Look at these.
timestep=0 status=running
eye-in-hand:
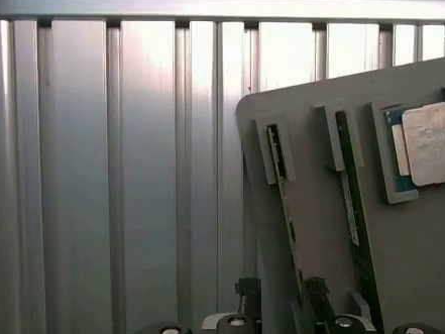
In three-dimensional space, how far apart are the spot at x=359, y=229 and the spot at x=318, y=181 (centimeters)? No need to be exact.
4 centimetres
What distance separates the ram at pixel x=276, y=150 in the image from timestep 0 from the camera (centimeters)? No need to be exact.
21 centimetres
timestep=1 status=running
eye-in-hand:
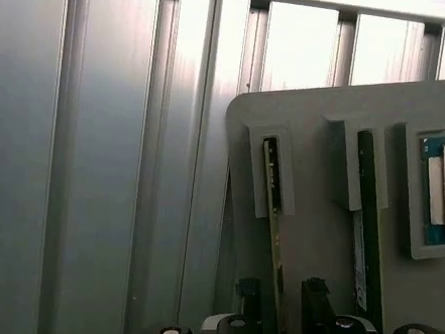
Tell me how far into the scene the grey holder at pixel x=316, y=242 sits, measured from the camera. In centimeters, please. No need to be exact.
17 centimetres
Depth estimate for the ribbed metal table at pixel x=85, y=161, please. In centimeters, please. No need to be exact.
18 centimetres
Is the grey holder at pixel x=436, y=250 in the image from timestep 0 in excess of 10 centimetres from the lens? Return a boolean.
true
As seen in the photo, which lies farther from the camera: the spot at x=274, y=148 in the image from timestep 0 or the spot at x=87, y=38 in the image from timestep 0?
the spot at x=87, y=38 in the image from timestep 0
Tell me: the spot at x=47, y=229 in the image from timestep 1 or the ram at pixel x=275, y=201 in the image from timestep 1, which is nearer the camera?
the ram at pixel x=275, y=201 in the image from timestep 1
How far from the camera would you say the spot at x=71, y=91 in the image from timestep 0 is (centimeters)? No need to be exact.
24 centimetres
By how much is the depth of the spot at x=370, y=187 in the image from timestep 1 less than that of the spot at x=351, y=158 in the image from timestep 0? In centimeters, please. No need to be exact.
5 centimetres
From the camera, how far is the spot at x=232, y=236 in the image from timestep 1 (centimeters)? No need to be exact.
18 centimetres
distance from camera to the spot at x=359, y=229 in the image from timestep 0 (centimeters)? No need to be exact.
21 centimetres
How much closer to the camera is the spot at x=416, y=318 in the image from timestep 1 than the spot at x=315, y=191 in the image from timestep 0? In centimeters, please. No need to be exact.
5 centimetres
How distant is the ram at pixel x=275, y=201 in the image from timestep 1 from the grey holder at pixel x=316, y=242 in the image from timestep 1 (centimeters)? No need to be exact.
4 centimetres
